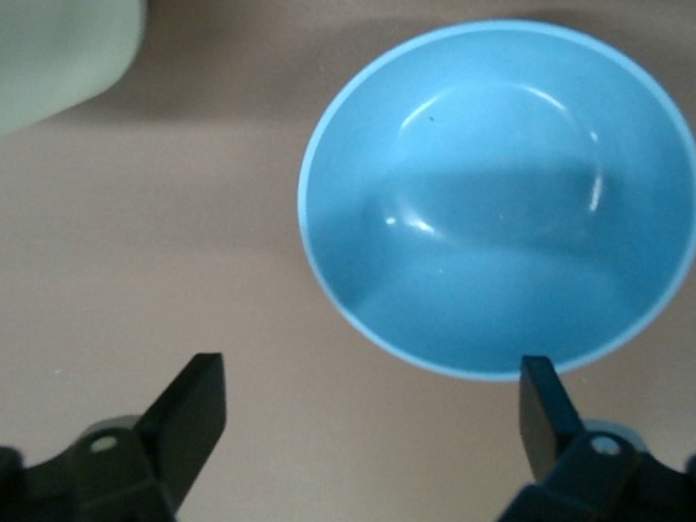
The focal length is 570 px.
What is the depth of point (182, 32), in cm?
22.9
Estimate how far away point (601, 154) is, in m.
0.219
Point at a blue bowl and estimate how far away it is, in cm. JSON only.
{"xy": [500, 187], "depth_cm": 23.4}
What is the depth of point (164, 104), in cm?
24.2
